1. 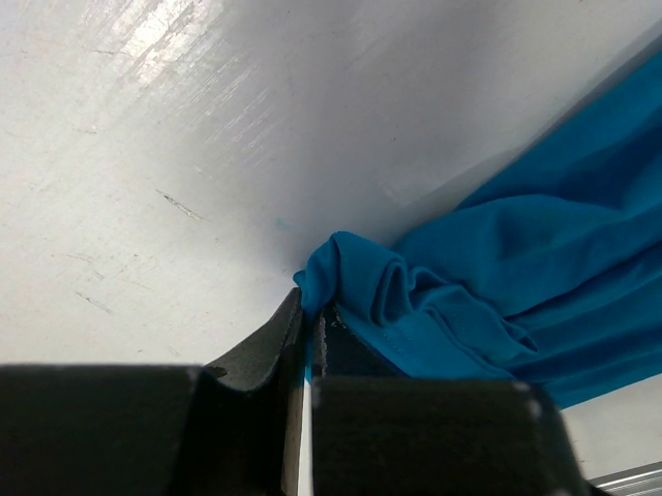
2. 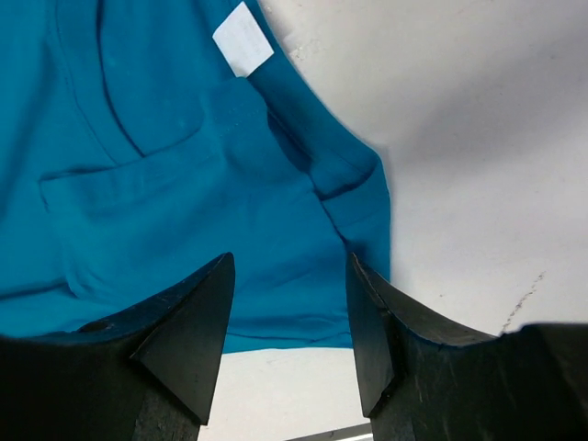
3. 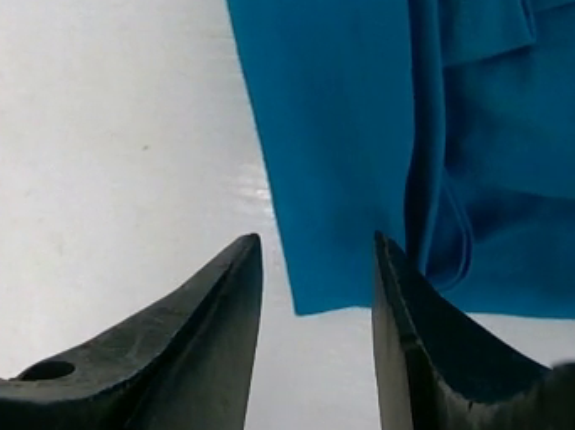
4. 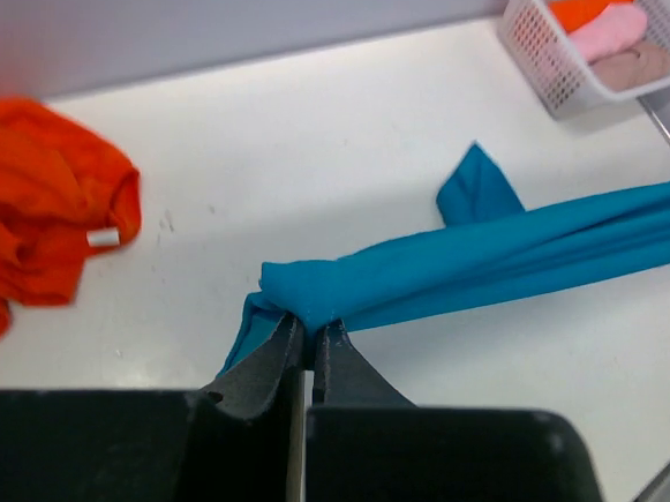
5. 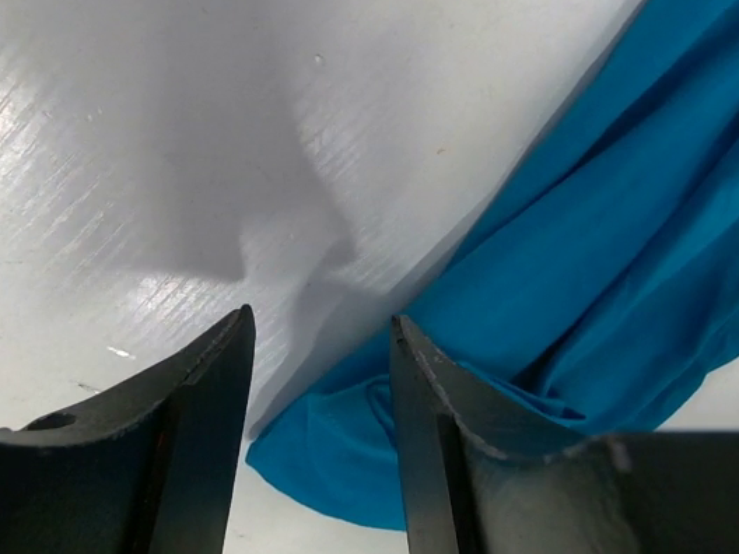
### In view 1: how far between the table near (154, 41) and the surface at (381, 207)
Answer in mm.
81 millimetres

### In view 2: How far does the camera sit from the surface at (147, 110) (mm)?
189 millimetres

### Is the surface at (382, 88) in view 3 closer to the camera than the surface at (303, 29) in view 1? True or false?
false

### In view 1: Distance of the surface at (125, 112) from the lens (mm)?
112 millimetres

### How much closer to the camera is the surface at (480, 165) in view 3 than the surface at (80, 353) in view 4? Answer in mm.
230 millimetres

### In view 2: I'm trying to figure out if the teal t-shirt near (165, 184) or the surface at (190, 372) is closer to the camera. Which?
the surface at (190, 372)

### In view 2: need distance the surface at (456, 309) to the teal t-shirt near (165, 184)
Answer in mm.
184 millimetres

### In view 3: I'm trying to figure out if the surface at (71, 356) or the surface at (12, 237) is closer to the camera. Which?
the surface at (71, 356)

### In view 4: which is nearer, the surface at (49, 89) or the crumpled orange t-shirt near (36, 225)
the crumpled orange t-shirt near (36, 225)

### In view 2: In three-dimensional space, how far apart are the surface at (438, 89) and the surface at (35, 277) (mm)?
287 millimetres

